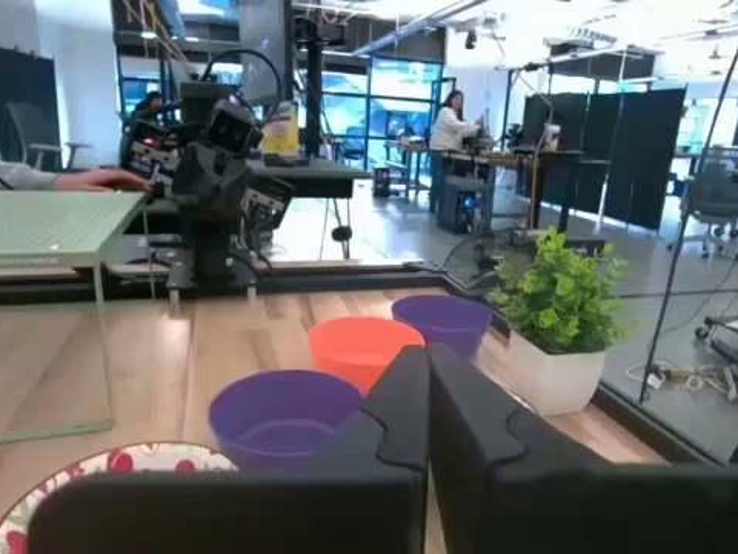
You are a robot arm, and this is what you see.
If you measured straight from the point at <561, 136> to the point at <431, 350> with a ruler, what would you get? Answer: About 4.65 metres.
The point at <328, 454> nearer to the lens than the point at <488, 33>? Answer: yep
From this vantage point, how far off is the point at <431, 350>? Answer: 0.10 metres or so.
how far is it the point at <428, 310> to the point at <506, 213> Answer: Around 4.39 metres, point to point.
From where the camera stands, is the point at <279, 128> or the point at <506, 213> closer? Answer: The point at <279, 128> is closer to the camera.
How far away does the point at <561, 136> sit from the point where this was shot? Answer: The point at <561, 136> sits about 4.27 metres away.
